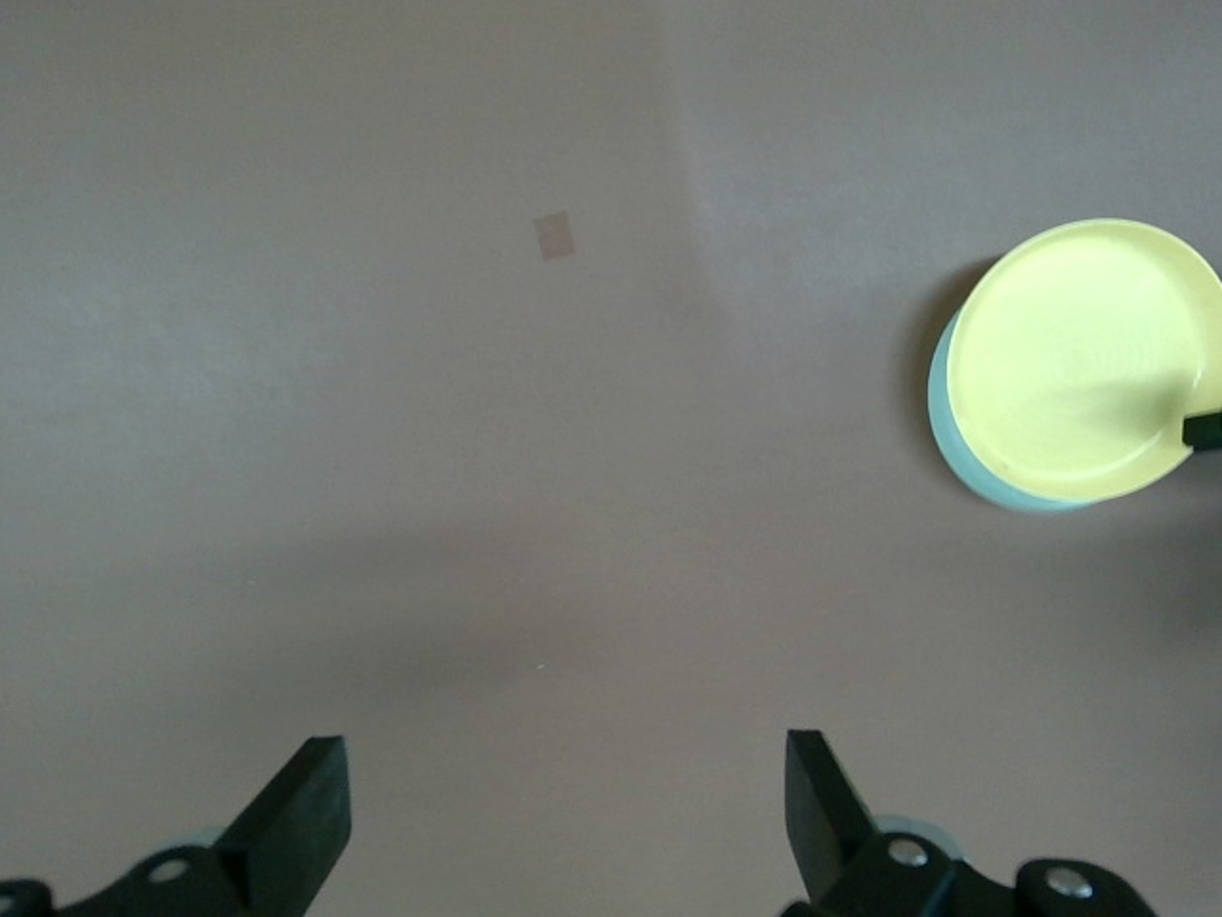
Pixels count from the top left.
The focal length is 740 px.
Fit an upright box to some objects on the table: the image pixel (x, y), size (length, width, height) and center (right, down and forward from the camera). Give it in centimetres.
light blue plate: [970, 470]; [16.6, 6.0, 2.4]; [26.6, -1.5, 52.0] cm

